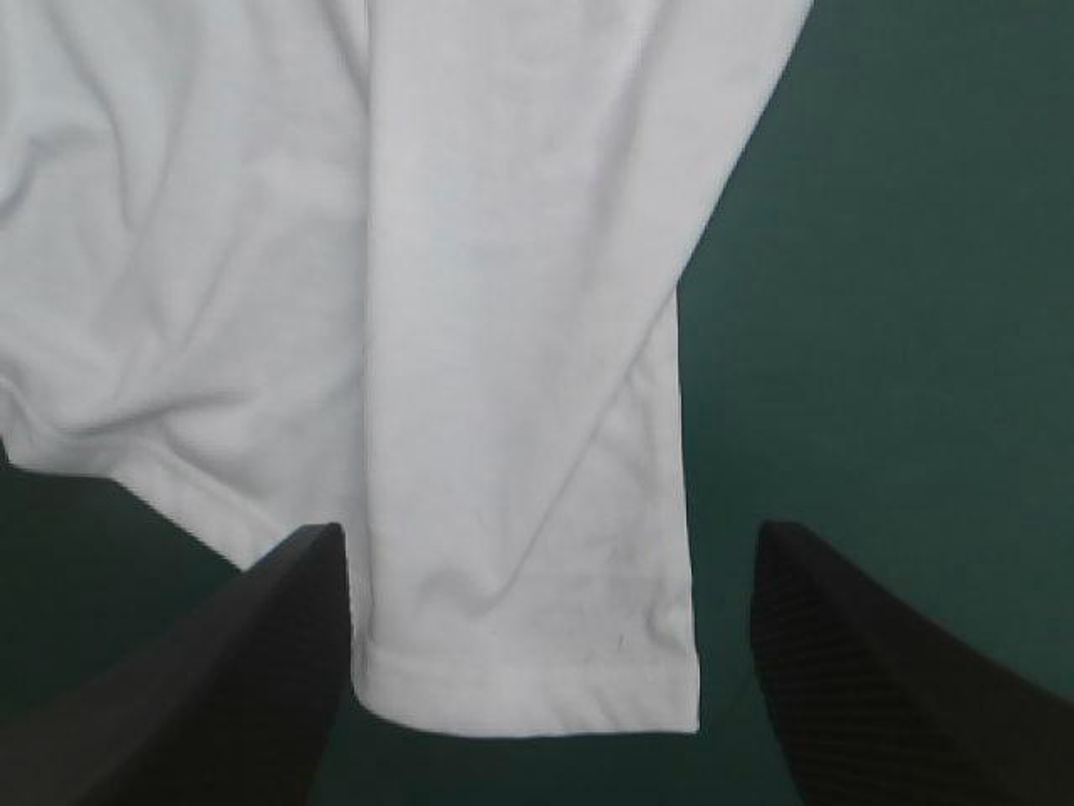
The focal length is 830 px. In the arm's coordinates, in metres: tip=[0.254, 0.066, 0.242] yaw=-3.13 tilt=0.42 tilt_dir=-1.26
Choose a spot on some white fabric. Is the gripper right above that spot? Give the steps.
White fabric: pixel (344, 256)
Where the gripper would land: (599, 477)
Error right in the image: about -0.092 m
Error up in the image: about 0.076 m
Image right, in the arm's axes = (cos(yaw), sin(yaw)) = (cos(-3.13), sin(-3.13)) = (-1.000, -0.012)
Image up, in the arm's axes = (-sin(yaw), cos(yaw)) = (0.012, -1.000)
Move = error right * image right + error up * image up = -0.092 * (-1.000, -0.012) + 0.076 * (0.012, -1.000) = (0.093, -0.075) m
Goal = tip + move = (0.254, 0.066) + (0.093, -0.075) = (0.347, -0.009) m
Distance to move = sqrt(0.093^2 + (-0.075)^2) = 0.119 m
Lined up (within 0.02 m)? 0.119 >= 0.02, so no
